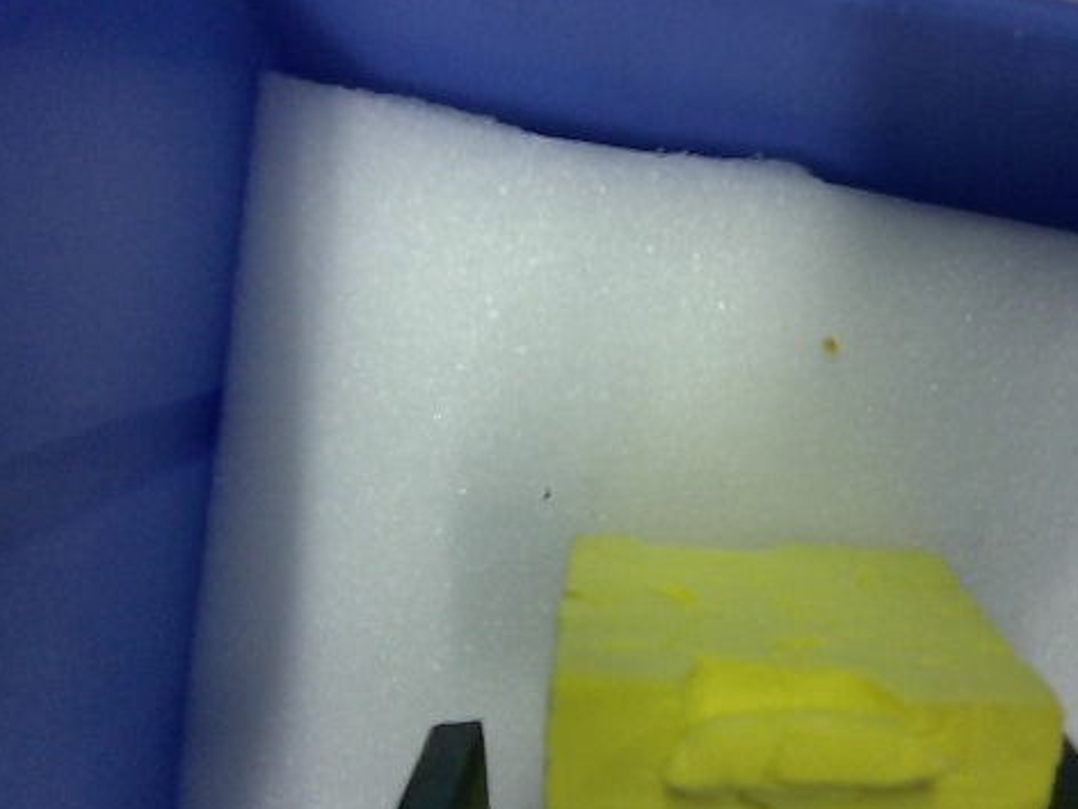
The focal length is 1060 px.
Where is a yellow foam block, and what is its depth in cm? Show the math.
Position in the image: (798, 746)
Endpoints: (546, 732), (1061, 755)
Size in pixels = √((1061 − 546)² + (755 − 732)²) = 516 px
True size ≈ 6.1 cm
Distance from the camera = focal length × true size ÷ size in pixels = 1060 × 6.1 ÷ 516 = 12.5 cm
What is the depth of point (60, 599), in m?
0.146
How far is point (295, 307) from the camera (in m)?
0.179
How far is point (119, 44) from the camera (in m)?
0.134
